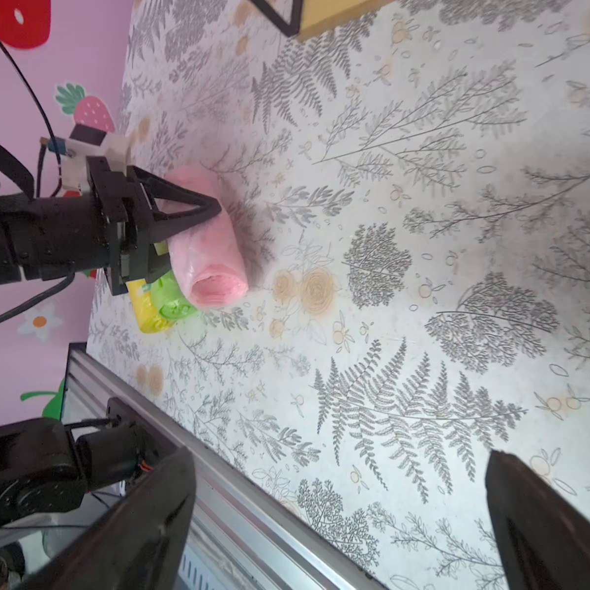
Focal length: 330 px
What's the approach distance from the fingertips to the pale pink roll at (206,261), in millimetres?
207 millimetres.
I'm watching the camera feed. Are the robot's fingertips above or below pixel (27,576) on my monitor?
Above.
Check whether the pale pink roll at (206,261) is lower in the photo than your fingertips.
No.
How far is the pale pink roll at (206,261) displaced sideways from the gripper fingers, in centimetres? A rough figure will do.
12 centimetres to the left.
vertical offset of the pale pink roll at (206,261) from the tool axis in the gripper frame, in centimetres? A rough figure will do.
2 centimetres down.
